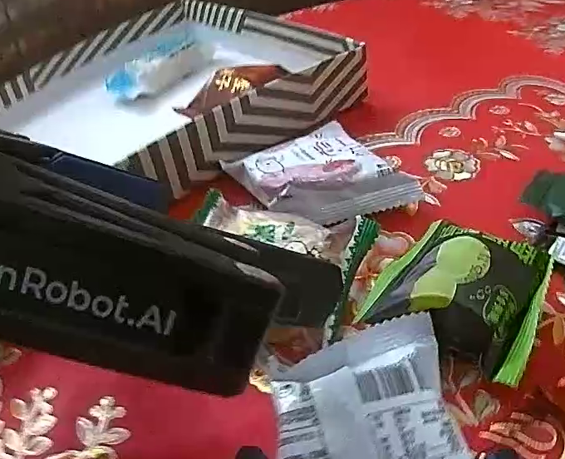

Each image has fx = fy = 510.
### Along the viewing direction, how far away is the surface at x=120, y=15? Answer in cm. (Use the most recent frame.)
Maybe 55.9 cm.

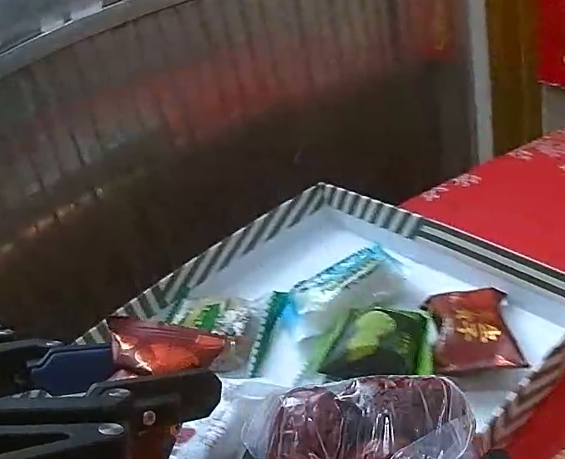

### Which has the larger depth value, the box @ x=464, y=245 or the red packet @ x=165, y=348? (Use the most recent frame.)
The box is the more distant one.

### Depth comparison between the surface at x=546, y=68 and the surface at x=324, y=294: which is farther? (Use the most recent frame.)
That would be the surface at x=546, y=68.

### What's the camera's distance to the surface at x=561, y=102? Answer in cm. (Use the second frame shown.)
Maybe 66.2 cm.

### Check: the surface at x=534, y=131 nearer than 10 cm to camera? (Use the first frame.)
No

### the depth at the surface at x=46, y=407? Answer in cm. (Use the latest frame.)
Somewhere near 12.3 cm.

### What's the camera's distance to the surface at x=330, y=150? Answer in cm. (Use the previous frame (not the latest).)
About 23.1 cm from the camera.

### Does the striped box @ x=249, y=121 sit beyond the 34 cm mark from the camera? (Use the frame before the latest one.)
No

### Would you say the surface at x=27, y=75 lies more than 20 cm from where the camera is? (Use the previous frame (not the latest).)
Yes

